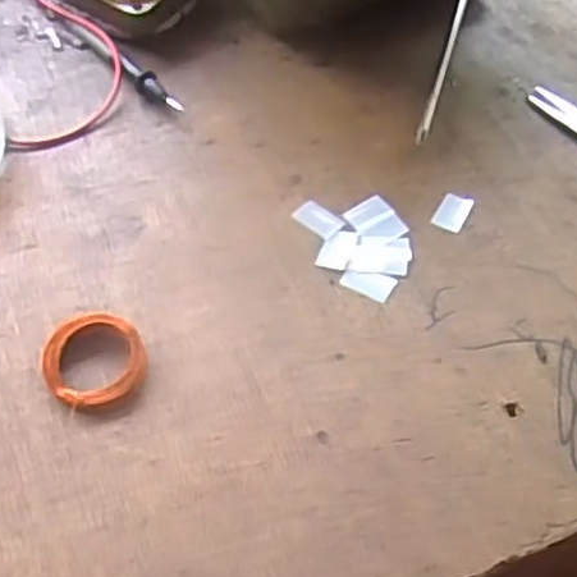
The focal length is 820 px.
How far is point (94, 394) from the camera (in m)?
0.358
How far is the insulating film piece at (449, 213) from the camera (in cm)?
43.1
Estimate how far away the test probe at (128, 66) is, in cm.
46.8
